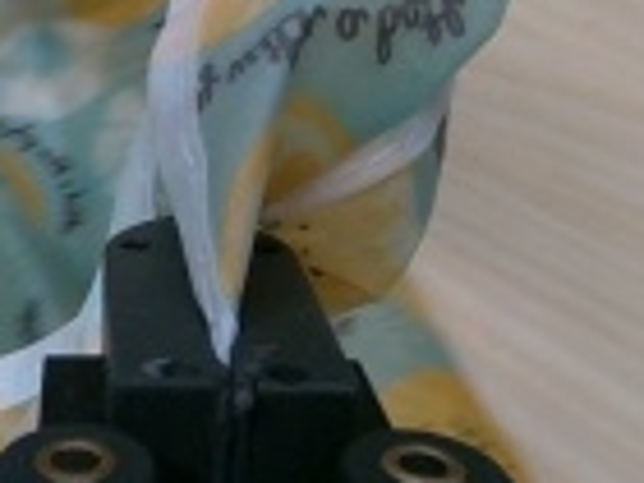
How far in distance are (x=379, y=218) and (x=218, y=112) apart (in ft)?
0.10

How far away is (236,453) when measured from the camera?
0.08 m

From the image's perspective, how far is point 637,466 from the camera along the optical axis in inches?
9.68

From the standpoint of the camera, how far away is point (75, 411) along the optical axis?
0.274ft

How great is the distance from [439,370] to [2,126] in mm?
118

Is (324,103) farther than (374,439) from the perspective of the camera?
Yes

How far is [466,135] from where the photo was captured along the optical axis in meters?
0.29

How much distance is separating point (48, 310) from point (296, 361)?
0.15 m

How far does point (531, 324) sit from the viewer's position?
0.26 m

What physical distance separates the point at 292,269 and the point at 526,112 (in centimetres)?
21.3

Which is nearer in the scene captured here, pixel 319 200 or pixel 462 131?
pixel 319 200

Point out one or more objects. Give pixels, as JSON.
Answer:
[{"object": "white hem", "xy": [163, 48]}]

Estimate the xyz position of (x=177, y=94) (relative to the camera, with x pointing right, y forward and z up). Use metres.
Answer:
(-0.013, 0.089, 0.013)

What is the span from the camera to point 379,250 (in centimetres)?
12.0

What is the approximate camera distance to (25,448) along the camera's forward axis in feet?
0.23

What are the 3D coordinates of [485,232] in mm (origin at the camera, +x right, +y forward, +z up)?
(40, 273, 2)

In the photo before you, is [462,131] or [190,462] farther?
[462,131]

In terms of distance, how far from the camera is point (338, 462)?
7.3 centimetres
